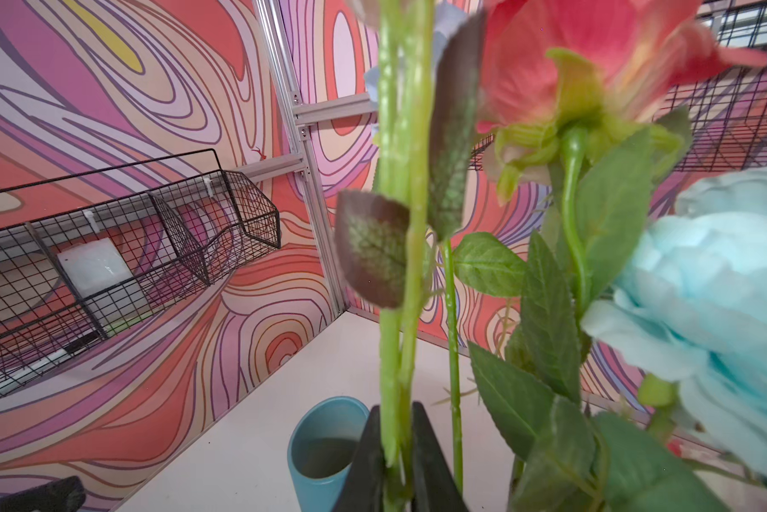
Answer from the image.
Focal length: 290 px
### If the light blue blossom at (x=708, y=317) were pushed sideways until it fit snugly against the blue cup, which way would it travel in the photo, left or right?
Left.

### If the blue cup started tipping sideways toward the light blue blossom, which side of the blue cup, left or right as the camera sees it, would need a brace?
Right.

